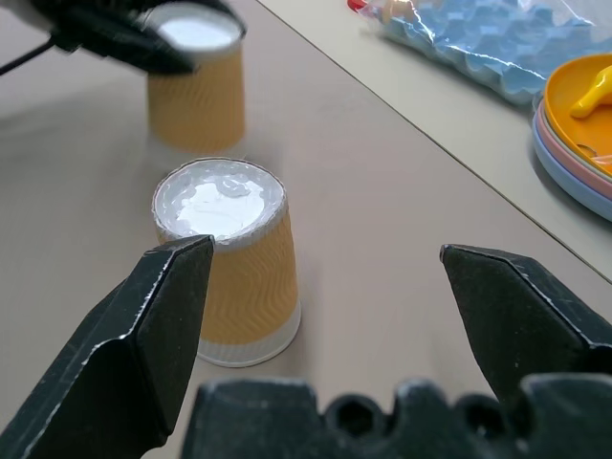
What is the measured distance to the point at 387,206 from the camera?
10.96 inches

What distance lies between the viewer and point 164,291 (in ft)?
0.221

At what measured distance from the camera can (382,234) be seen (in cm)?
25.9

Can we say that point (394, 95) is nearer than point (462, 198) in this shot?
No

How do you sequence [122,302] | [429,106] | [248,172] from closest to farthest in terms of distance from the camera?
1. [122,302]
2. [248,172]
3. [429,106]

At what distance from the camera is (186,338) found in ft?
0.256

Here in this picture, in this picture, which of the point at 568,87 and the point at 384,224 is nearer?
the point at 384,224

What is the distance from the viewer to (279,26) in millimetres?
505

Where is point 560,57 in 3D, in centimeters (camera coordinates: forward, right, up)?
(38.0, 26.1, 17.2)

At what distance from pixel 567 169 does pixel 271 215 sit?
24.7cm

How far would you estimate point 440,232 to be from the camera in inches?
10.34

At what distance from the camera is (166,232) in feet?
0.451

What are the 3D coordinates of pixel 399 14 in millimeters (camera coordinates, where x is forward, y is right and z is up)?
(459, 118, 261)

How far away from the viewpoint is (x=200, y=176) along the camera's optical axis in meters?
0.161

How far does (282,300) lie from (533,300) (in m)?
0.122

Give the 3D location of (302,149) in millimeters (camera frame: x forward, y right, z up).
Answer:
(319, 0, 66)

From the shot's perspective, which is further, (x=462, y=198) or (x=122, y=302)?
(x=462, y=198)

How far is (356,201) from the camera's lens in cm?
28.0

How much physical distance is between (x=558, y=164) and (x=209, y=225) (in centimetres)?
27.1

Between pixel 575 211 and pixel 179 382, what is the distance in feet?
1.032

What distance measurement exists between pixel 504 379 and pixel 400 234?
0.187 metres

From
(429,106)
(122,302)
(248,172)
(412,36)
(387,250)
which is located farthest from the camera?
(412,36)

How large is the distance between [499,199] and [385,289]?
0.132 meters
